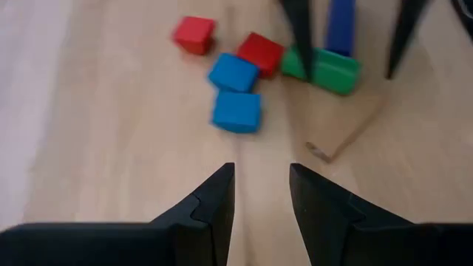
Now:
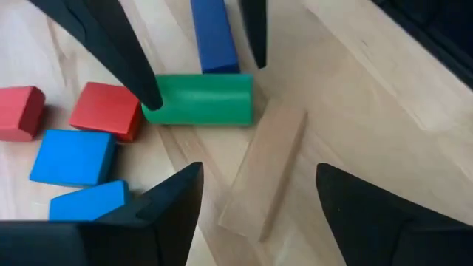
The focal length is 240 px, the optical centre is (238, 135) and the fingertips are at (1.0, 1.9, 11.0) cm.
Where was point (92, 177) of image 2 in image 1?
[243, 88]
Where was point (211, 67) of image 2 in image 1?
[333, 48]
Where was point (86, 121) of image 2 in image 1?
[246, 55]
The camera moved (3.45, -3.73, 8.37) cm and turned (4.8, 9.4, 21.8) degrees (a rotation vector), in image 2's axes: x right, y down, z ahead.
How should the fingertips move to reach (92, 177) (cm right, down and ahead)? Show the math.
In image 1: (243, 88)
Lens distortion: small
With the camera's turn undone = (243, 88) rotated by (-4.8, -9.4, -21.8) degrees = (190, 117)
Shift in x = 190 - 92 = 98 px
Pixels from centre = 190 - 238 = -48 px
Depth = (focal length * move right - pixels from centre * move ahead) / shift = (240 * 3.45 - (-48) * 8.37) / 98 = (828 - (-401.76)) / 98 = 1229.76 / 98 = 12.5 cm
Right of the camera ≈ -7.7 cm
Down from the camera ≈ 2.3 cm
Offset = (right, down, depth) - fingertips = (-7.7, 2.3, 12.5) - (1.0, 1.9, 11.0) = (-8.7, 0.4, 1.5) cm
Is that point where the fingertips would close? no
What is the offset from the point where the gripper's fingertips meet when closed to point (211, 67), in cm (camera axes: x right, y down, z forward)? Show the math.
In image 1: (333, 48)
Lens distortion: small
With the camera's turn undone = (333, 48) rotated by (-4.8, -9.4, -21.8) degrees = (256, 53)
Shift in x = 256 - 211 = 45 px
Pixels from centre = 256 - 238 = 18 px
Depth = (focal length * move right - pixels from centre * move ahead) / shift = (240 * 3.45 - 18 * 8.37) / 45 = (828 - 150.66) / 45 = 677.34 / 45 = 15.1 cm
Right of the camera = (x - centre x) * depth / focal length = (211 - 238) * 15.1 / 240 = -1.7 cm
Down from the camera = (y - centre y) * depth / focal length = (67 - 135) * 15.1 / 240 = -4.3 cm
Offset = (right, down, depth) - fingertips = (-1.7, -4.3, 15.1) - (1.0, 1.9, 11.0) = (-2.7, -6.2, 4.1) cm
Is that point where the fingertips would close? no
